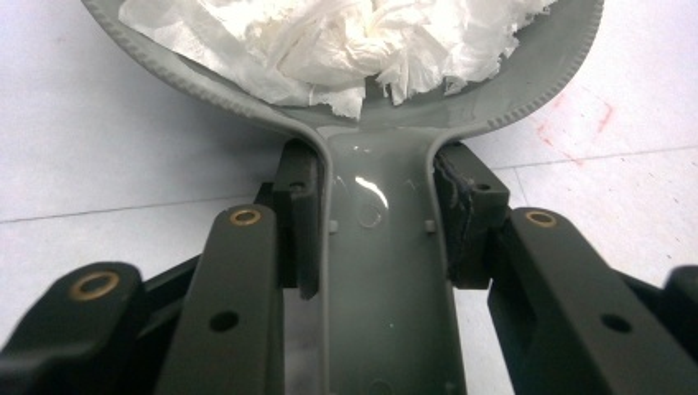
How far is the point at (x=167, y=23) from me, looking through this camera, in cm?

10.2cm

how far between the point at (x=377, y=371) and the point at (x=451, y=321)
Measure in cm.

1.9cm

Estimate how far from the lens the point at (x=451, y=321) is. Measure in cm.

7.8cm

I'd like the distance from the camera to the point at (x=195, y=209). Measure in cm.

11.6cm

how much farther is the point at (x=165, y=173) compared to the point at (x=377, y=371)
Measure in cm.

4.5cm

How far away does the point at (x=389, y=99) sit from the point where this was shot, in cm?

11.9cm

